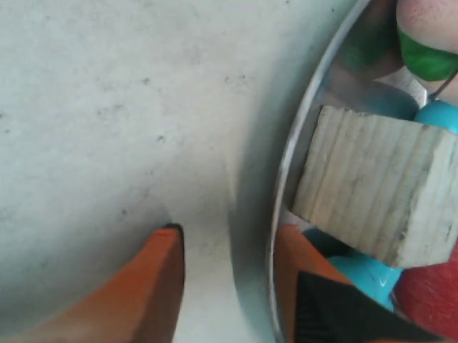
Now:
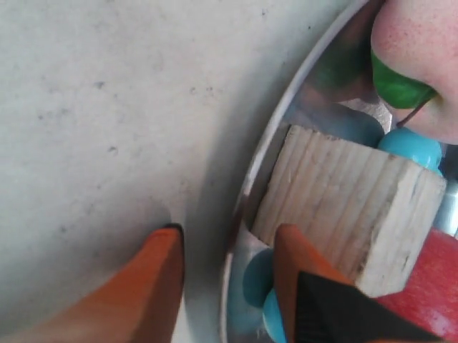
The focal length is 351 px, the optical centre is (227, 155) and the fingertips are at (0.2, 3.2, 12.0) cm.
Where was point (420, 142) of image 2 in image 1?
[456, 113]
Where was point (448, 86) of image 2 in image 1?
out of view
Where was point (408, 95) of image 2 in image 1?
[440, 67]
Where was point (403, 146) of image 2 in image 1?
[440, 119]
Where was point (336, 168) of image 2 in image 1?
[371, 143]
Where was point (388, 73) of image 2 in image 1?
[417, 47]
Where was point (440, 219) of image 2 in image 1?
out of view
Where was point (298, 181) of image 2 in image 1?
[333, 159]
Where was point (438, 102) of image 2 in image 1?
out of view
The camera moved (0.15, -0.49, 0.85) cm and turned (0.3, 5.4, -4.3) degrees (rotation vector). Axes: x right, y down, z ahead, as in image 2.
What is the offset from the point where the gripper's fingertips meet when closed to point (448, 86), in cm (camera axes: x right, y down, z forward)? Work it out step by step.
Match in image 1: out of view, so can't triangulate
Depth by eye ≈ 13.1 cm
Right of the camera ≈ 8.1 cm
Down from the camera ≈ -2.5 cm
Offset = (right, down, depth) − fingertips = (8.1, -2.5, 13.1) − (0.2, 3.2, 12.0) = (7.9, -5.7, 1.1) cm
If I closed now, would that point be between the fingertips? no
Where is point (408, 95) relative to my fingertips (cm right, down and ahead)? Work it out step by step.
Match in image 1: (440, 67)
Lens distortion: small
With the camera's turn undone = (440, 67) rotated by (-0.3, -5.4, 4.3) degrees = (402, 88)
Parallax in y = 88 − 95 = -7 px, too small to triangulate
Depth by eye ≈ 14.8 cm
Right of the camera = (x − centre x) × depth / focal length = (408 − 227) × 14.8 / 351 = 7.6 cm
Down from the camera = (y − centre y) × depth / focal length = (95 − 155) × 14.8 / 351 = -2.5 cm
Offset = (right, down, depth) − fingertips = (7.6, -2.5, 14.8) − (0.2, 3.2, 12.0) = (7.4, -5.7, 2.8) cm
If I closed now, would that point be between the fingertips? no
